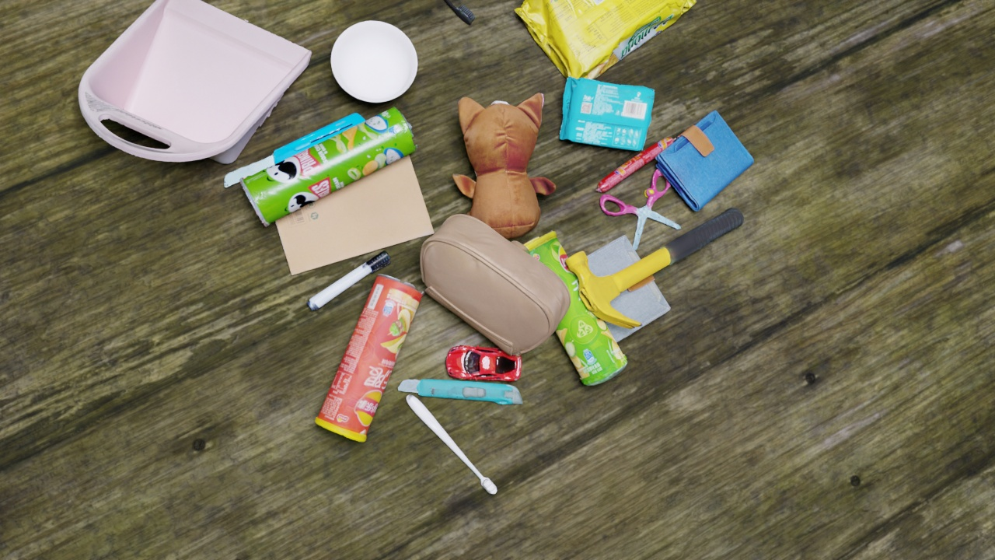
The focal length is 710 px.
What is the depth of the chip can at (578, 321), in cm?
100.1
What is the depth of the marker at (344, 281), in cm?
99.1
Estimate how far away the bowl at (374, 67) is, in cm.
101.3
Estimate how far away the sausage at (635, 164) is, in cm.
107.4
